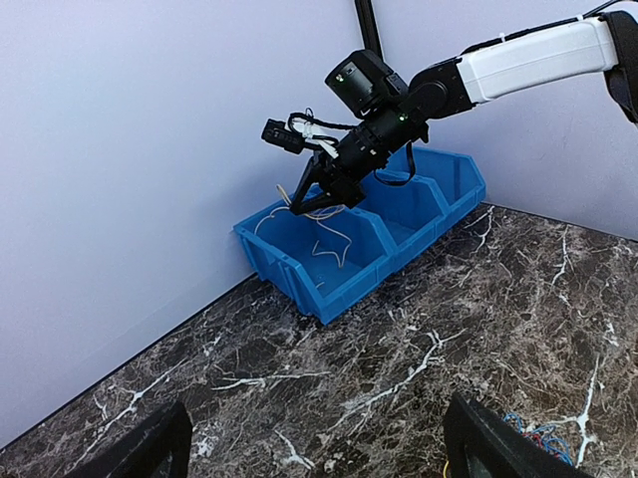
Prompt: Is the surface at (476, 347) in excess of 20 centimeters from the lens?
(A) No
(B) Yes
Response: B

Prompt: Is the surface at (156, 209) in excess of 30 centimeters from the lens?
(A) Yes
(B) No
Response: A

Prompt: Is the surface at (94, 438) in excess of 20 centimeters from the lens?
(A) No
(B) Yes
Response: B

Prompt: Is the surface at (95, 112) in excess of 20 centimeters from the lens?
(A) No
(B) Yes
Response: B

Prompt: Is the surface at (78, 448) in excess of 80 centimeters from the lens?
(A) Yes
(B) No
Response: B

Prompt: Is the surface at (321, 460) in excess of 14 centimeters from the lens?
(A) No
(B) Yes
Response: B

